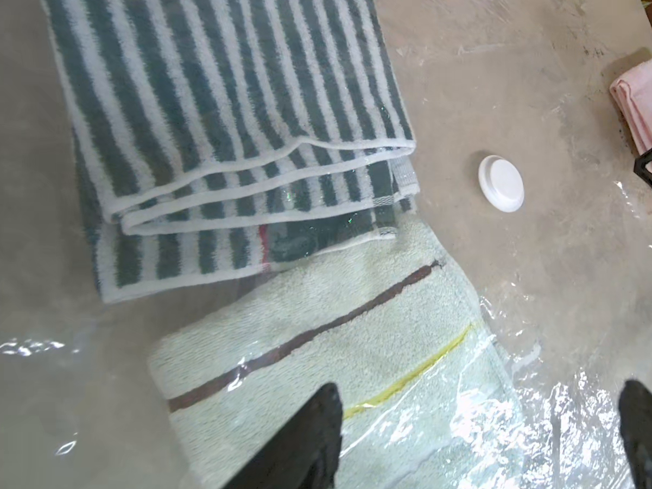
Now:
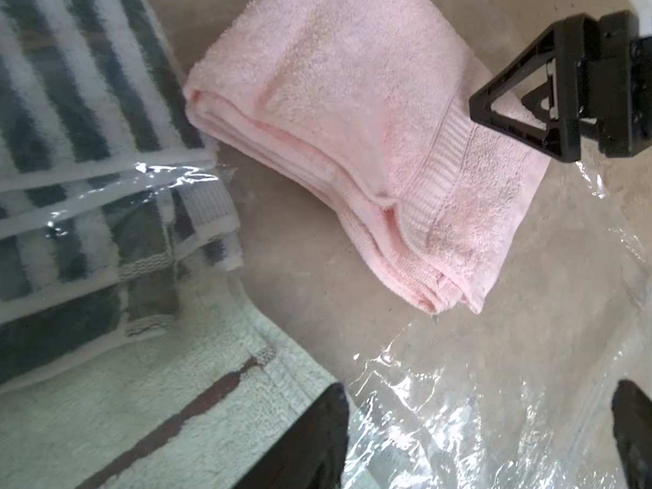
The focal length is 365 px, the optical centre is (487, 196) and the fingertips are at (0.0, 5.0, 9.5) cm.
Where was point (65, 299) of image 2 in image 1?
[350, 211]
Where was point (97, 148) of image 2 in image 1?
[371, 133]
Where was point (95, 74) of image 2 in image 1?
[370, 95]
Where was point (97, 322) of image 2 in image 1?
[364, 226]
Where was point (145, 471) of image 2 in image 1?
[381, 312]
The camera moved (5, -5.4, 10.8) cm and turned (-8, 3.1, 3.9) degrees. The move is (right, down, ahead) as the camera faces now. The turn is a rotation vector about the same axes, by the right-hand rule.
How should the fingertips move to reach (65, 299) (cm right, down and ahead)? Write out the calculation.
In image 1: (350, 211)
Lens distortion: small
With the camera's turn undone = (350, 211) rotated by (8, -3.1, -3.9) degrees = (326, 170)
Disparity in x = 326 − 65 = 261 px
Pixels from centre = 326 − 487 = -161 px
Depth = (focal length × move right − pixels from centre × move ahead) / disparity = (365 × 5 − (-161) × 10.8) / 261 = (1825 − (-1738.8)) / 261 = 3563.8 / 261 = 13.7 cm
Right of the camera ≈ -15.9 cm
Down from the camera ≈ 3.6 cm
Offset = (right, down, depth) − fingertips = (-15.9, 3.6, 13.7) − (0.0, 5.0, 9.5) = (-15.9, -1.4, 4.2) cm
Between the fingers? no
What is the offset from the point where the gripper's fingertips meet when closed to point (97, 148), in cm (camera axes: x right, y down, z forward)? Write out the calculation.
In image 1: (371, 133)
Lens distortion: small
With the camera's turn undone = (371, 133) rotated by (8, -3.1, -3.9) degrees = (338, 86)
Disparity in x = 338 − 97 = 241 px
Pixels from centre = 338 − 487 = -149 px
Depth = (focal length × move right − pixels from centre × move ahead) / disparity = (365 × 5 − (-149) × 10.8) / 241 = (1825 − (-1609.2)) / 241 = 3434.2 / 241 = 14.2 cm
Right of the camera ≈ -15.2 cm
Down from the camera ≈ -1.7 cm
Offset = (right, down, depth) − fingertips = (-15.2, -1.7, 14.2) − (0.0, 5.0, 9.5) = (-15.2, -6.7, 4.7) cm
Between the fingers? no
